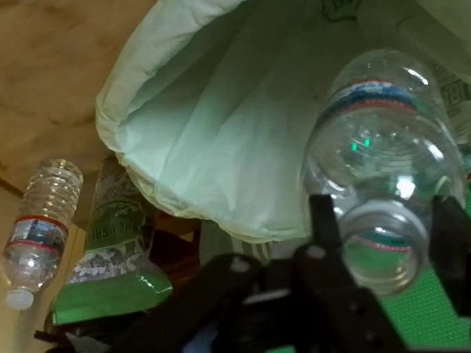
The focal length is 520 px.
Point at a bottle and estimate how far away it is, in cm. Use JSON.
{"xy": [34, 249], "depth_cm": 59.7}
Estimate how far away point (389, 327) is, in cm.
9.3
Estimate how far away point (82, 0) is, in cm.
51.6
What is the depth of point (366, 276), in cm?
17.0
